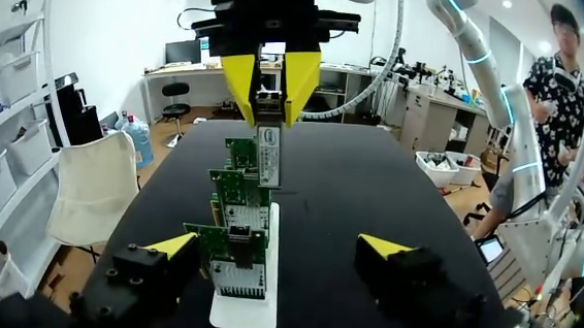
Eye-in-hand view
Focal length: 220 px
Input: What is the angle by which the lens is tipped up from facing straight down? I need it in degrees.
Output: 57°
